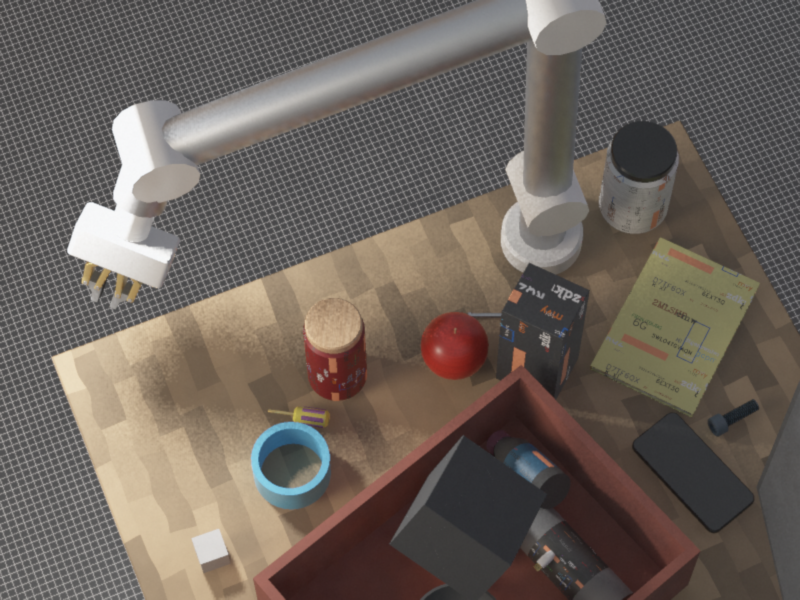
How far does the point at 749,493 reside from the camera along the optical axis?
2.532 meters

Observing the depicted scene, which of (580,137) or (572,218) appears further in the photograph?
(580,137)

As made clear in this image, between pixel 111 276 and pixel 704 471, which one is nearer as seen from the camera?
pixel 704 471

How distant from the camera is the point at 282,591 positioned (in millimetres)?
2443

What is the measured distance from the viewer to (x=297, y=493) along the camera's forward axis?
2.492 meters

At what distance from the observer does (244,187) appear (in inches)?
146.30

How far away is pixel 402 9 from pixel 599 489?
1585 mm

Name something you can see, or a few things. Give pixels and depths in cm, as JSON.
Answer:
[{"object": "phone", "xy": [693, 472], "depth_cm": 254.4}, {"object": "bolt", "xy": [731, 417], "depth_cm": 256.3}]

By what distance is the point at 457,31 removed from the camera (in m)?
2.199

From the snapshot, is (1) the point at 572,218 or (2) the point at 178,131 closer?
(2) the point at 178,131

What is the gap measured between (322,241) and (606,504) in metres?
1.264

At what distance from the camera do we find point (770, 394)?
2596 mm

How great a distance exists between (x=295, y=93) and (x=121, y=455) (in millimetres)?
556

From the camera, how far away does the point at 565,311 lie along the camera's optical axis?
2.434m

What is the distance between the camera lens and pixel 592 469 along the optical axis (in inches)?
97.34

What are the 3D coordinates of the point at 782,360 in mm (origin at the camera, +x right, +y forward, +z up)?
(468, 2616, -74)

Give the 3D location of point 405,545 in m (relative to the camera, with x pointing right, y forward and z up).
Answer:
(0.006, 2.337, -0.269)

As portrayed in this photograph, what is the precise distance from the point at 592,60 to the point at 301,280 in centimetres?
131.3
